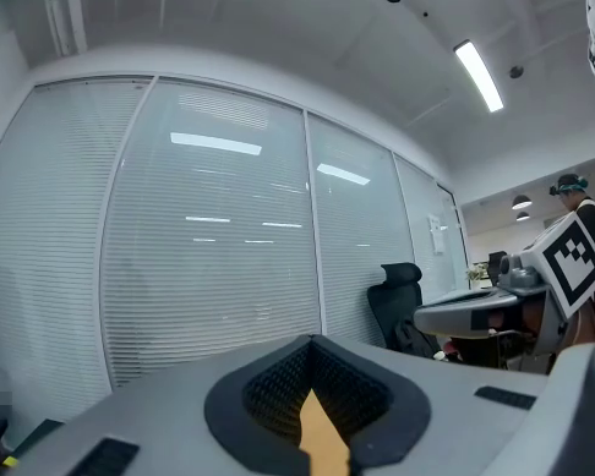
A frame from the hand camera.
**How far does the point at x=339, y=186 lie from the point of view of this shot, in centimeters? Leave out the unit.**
127.3

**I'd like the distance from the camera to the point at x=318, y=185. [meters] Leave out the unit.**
1.186

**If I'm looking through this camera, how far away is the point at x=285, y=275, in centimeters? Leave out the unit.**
95.0

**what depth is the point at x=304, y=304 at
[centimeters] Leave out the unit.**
95.7

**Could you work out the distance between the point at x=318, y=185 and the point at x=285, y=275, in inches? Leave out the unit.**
24.7

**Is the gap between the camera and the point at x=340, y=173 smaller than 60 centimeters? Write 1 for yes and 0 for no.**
0

